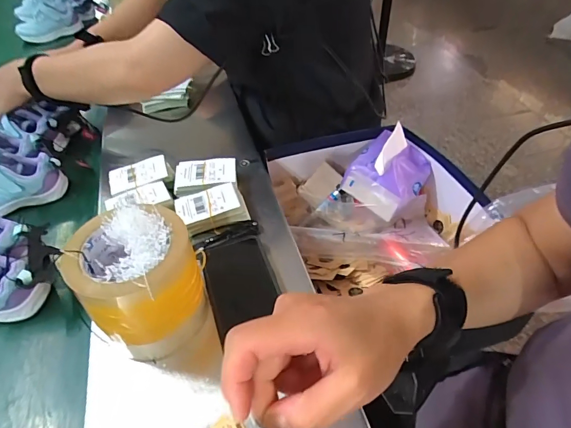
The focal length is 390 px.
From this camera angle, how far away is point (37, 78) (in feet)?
1.855

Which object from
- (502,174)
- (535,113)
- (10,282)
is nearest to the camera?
(10,282)

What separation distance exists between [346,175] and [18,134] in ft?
1.743

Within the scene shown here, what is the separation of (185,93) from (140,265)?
46.7cm

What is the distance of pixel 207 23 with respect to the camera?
0.519 m

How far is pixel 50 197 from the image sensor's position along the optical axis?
1.923 feet

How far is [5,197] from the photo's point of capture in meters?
0.557

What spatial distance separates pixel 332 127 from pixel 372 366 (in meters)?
0.592

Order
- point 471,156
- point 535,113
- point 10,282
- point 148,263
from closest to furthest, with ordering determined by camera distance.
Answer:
point 148,263 < point 10,282 < point 471,156 < point 535,113

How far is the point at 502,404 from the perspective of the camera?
350mm

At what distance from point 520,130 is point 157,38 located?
213.3cm

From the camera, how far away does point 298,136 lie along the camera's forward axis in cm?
74.5

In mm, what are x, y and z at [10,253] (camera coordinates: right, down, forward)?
(-321, 46, 453)

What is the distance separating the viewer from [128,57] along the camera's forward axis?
521mm

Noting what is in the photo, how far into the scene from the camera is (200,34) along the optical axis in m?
0.544

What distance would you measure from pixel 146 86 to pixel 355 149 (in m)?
0.363

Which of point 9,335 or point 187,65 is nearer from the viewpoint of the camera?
point 9,335

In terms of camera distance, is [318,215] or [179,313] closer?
[179,313]

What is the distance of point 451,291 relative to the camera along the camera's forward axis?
262 mm

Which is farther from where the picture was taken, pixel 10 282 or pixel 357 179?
pixel 357 179

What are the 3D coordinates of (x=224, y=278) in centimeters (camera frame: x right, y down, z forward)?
(-7.4, 7.9, 47.6)

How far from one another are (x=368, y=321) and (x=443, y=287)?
7.2 centimetres

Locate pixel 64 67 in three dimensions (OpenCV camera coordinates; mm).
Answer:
(-311, -206, 550)
